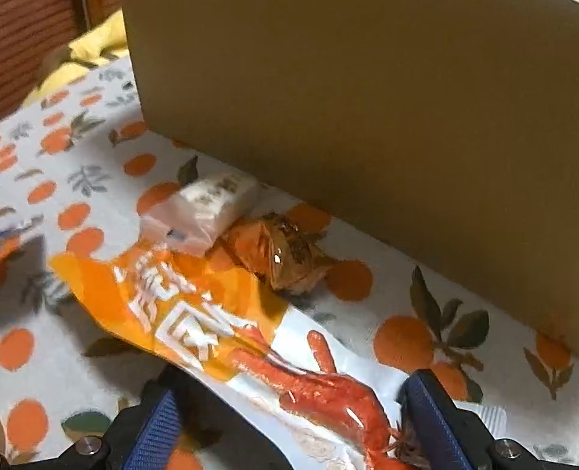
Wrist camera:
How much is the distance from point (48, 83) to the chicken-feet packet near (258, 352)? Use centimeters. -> approximately 55.3 centimeters
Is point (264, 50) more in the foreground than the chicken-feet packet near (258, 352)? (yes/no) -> no
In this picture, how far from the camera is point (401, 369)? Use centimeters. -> approximately 12.3 centimeters
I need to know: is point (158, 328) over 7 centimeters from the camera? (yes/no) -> yes
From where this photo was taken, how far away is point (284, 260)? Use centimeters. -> approximately 12.4 centimeters
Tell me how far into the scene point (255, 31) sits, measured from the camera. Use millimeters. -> approximately 131 millimeters
